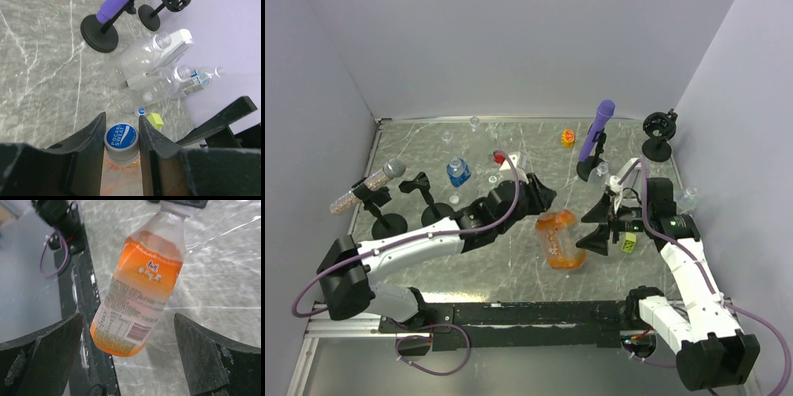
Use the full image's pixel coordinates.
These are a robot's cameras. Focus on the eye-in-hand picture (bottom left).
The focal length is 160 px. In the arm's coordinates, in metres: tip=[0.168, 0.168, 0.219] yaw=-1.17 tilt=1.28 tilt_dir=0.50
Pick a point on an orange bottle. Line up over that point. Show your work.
Orange bottle: pixel (140, 294)
Spot straight below the gripper: (129, 318)
Gap right in the image ≈ 0.015 m
Gap up in the image ≈ 0.018 m
Image right, in the arm's axes = (cos(yaw), sin(yaw)) = (cos(-1.17), sin(-1.17)) = (0.390, -0.921)
Image up, in the arm's axes = (-sin(yaw), cos(yaw)) = (0.921, 0.390)
Move = gap right × image right + gap up × image up = 0.015 × (0.390, -0.921) + 0.018 × (0.921, 0.390) = (0.022, -0.007) m
Goal = tip + move = (0.168, 0.168) + (0.022, -0.007) = (0.190, 0.161) m
Length of the move = √(0.022² + (-0.007)²) = 0.023 m
Lined up to begin with (within 0.02 m)? 0.023 ≥ 0.02, so no
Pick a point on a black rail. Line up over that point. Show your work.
Black rail: pixel (82, 269)
Spot straight below the gripper: (129, 318)
Gap right in the image ≈ -0.223 m
Gap up in the image ≈ 0.216 m
Image right, in the arm's axes = (cos(yaw), sin(yaw)) = (cos(-1.17), sin(-1.17)) = (0.390, -0.921)
Image up, in the arm's axes = (-sin(yaw), cos(yaw)) = (0.921, 0.390)
Move = gap right × image right + gap up × image up = -0.223 × (0.390, -0.921) + 0.216 × (0.921, 0.390) = (0.112, 0.290) m
Goal = tip + move = (0.168, 0.168) + (0.112, 0.290) = (0.280, 0.458) m
Length of the move = √(0.112² + 0.290²) = 0.311 m
Lined up to begin with (within 0.02 m)? 0.311 ≥ 0.02, so no
